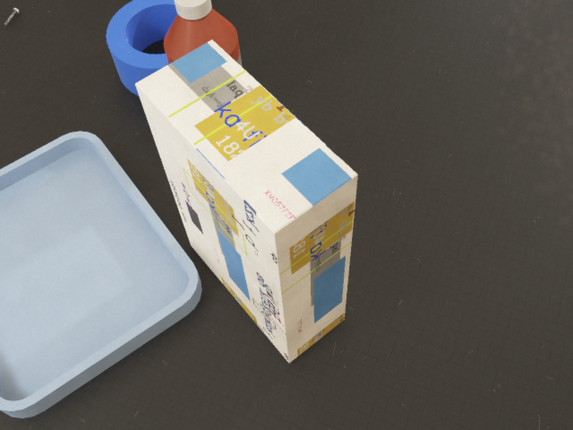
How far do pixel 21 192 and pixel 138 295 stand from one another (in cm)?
17.1

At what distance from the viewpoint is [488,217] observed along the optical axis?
0.592 m

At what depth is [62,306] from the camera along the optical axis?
55.8 cm

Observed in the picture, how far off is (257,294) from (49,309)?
0.675 ft

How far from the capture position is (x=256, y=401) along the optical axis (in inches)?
20.12

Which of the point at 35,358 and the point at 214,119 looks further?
the point at 35,358

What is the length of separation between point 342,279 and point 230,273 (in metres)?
0.095

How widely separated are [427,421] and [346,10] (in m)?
0.473

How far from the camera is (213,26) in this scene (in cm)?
54.5

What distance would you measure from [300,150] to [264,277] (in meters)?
0.095

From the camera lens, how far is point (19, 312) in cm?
55.7

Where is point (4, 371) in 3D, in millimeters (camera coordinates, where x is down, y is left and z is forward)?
(130, 234, 530)

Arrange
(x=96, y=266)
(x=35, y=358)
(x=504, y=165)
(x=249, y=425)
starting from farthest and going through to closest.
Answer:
(x=504, y=165) → (x=96, y=266) → (x=35, y=358) → (x=249, y=425)

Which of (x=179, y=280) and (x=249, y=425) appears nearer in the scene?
(x=249, y=425)

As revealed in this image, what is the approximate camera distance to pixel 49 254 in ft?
1.924

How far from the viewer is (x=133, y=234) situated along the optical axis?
1.950 feet

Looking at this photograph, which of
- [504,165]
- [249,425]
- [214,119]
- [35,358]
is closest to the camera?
[214,119]

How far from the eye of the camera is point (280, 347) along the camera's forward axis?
0.516 metres

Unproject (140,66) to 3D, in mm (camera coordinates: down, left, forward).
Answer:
(-150, 148, 645)

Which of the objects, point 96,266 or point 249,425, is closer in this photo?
point 249,425

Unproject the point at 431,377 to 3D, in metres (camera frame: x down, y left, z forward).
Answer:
(0.131, -0.117, 0.516)

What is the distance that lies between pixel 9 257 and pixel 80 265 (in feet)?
0.223

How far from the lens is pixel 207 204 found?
43.7cm
